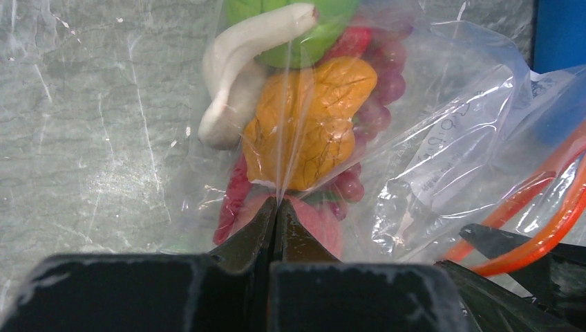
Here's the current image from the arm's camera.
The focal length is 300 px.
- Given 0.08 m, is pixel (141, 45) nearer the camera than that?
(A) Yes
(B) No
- B
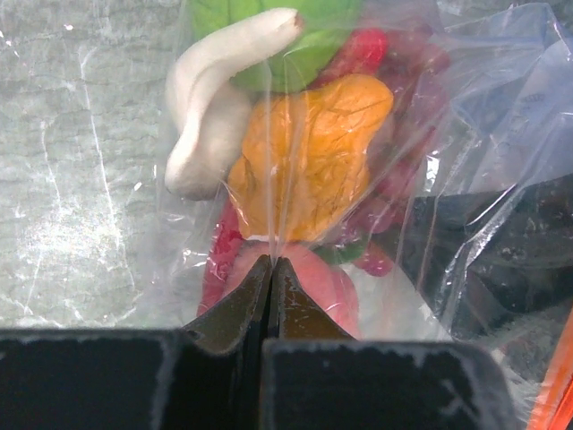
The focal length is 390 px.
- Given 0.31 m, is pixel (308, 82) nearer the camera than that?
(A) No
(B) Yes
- B
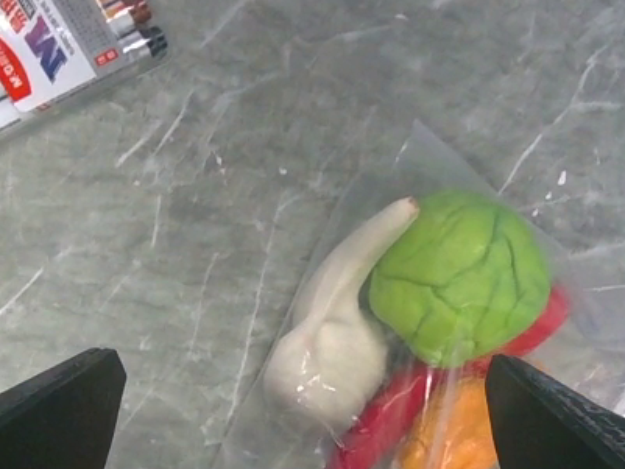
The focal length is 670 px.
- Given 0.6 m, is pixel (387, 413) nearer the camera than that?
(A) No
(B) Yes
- B
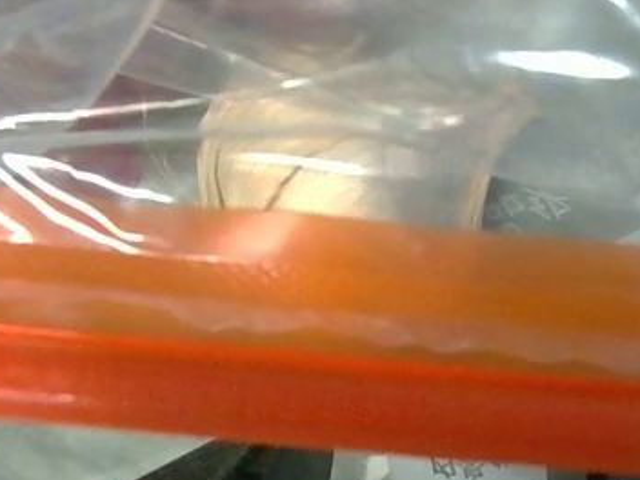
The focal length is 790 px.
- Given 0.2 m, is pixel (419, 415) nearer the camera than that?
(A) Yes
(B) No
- A
